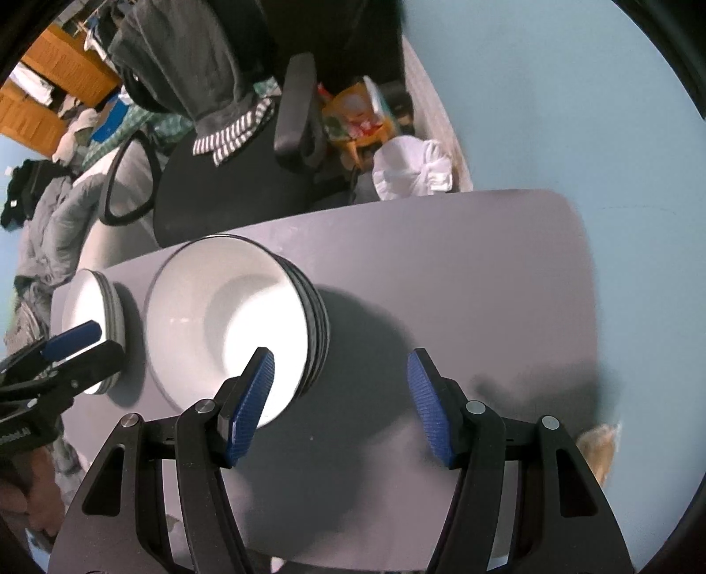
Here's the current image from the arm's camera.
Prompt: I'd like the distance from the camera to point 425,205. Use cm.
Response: Approximately 20.0 cm

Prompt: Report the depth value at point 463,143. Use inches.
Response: Approximately 17.4 in

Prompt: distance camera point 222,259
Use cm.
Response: Approximately 14.5 cm

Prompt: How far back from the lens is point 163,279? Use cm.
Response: Approximately 13.1 cm

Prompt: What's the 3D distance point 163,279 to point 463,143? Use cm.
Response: Approximately 54.0 cm

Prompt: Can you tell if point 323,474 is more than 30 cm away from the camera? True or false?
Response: False

